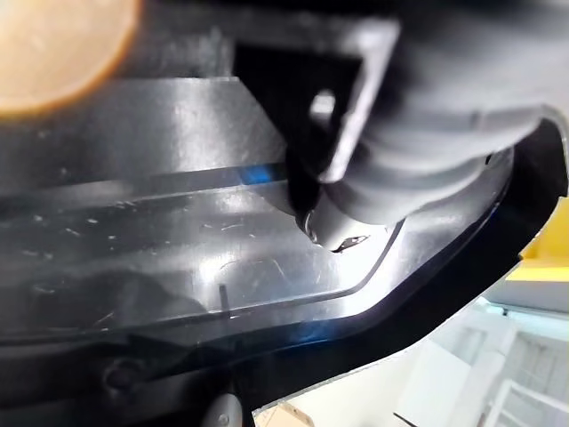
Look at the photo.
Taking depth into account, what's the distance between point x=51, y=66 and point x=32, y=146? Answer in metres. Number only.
0.024

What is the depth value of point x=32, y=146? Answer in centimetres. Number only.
7.9

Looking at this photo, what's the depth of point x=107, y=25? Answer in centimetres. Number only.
7.0

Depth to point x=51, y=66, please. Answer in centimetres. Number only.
7.1

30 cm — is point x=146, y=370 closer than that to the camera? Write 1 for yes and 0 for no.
1

